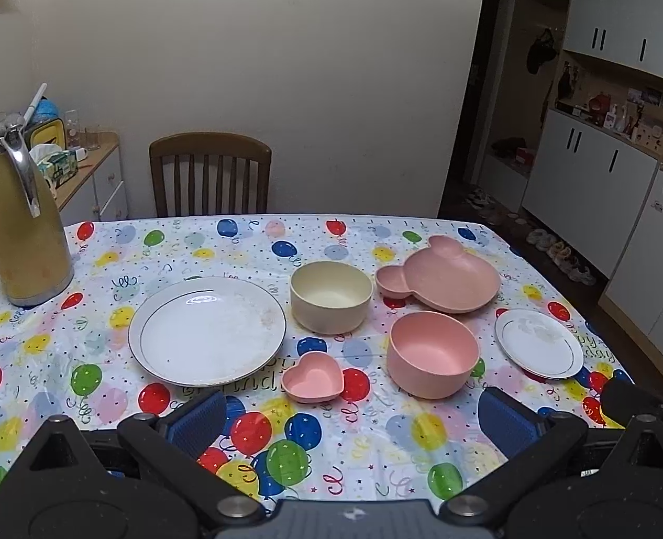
Question: which of point [365, 32] and the table at [98, 404] does the camera see from farther away
Reply in plain English.
Answer: Of point [365, 32] and the table at [98, 404], the more remote from the camera is point [365, 32].

Question: How far is the table at [98, 404] located from point [57, 437]? Reply in plain English.
Answer: The Euclidean distance from the table at [98, 404] to point [57, 437] measures 38.5 centimeters.

Question: 200 centimeters — is point [96, 178] closer than that to the camera? (Y/N)
Answer: Y.

Question: dist point [419, 46] to point [365, 32]? Reply in plain English.
Answer: Taking depth into account, point [419, 46] and point [365, 32] are 21.2 centimeters apart.

